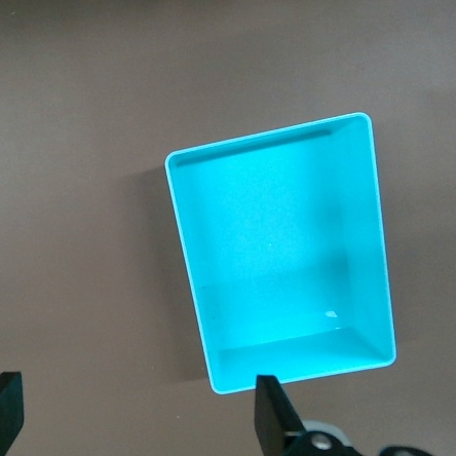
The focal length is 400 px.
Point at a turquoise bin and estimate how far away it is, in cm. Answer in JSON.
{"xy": [276, 206], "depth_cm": 56.9}
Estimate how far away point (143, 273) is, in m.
0.596
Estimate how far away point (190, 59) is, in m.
0.541
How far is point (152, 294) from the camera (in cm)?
60.1
